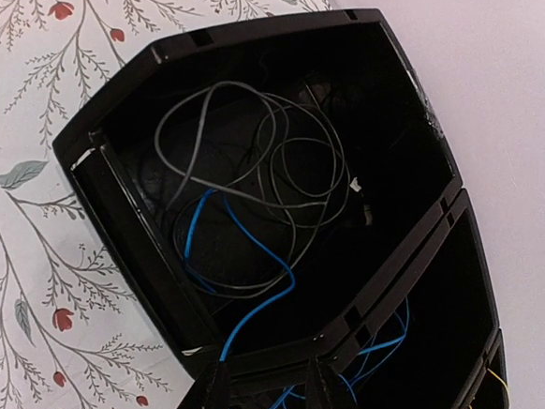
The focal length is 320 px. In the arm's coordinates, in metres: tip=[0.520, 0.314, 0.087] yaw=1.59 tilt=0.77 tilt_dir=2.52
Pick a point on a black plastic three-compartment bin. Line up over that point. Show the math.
Black plastic three-compartment bin: at (340, 62)
Spot straight below the gripper: (240, 360)
Gap right in the image ≈ 0.082 m
Gap up in the image ≈ 0.159 m
Image right, in the arm's axes = (cos(yaw), sin(yaw)) = (cos(1.59), sin(1.59)) = (-0.019, 1.000)
Image up, in the arm's axes = (-sin(yaw), cos(yaw)) = (-1.000, -0.019)
Move = gap right × image right + gap up × image up = 0.082 × (-0.019, 1.000) + 0.159 × (-1.000, -0.019) = (-0.161, 0.079) m
Goal = tip + move = (0.520, 0.314) + (-0.161, 0.079) = (0.359, 0.393) m
Length of the move = √((-0.161)² + 0.079²) = 0.179 m
Lined up before moving (within 0.02 m)? 0.179 ≥ 0.02, so no
